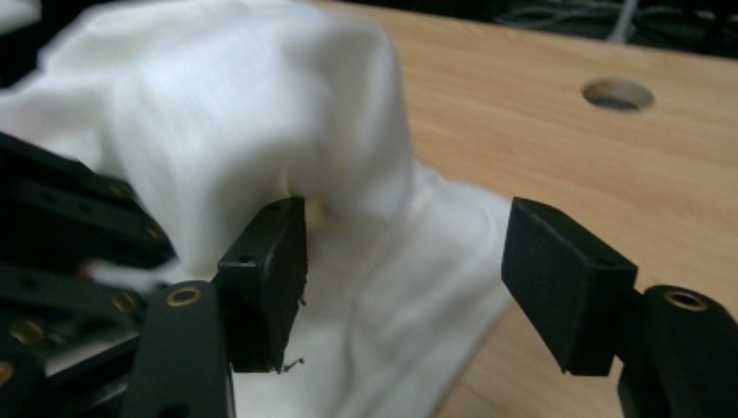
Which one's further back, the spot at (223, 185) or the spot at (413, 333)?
It's the spot at (413, 333).

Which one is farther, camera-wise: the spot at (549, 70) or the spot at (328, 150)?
The spot at (549, 70) is the farther one.

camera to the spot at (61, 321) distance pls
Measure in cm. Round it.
Depth: 11 cm.

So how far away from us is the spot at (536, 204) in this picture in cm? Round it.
The depth is 10 cm.

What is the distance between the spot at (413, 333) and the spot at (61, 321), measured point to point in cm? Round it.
~13 cm

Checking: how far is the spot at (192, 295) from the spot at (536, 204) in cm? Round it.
About 8 cm apart.

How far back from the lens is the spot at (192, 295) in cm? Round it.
Looks like 7 cm.

